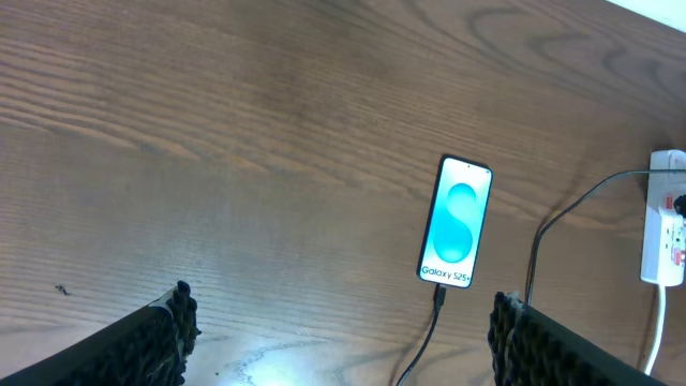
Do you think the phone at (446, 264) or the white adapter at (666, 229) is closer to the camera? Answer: The phone is closer to the camera.
